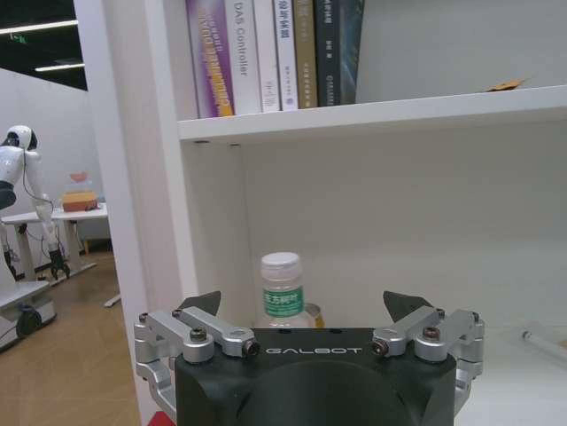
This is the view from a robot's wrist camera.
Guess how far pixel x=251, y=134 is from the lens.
Around 34.5 centimeters.
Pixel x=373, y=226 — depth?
Around 57.1 centimeters.
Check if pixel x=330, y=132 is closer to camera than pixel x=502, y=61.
Yes.
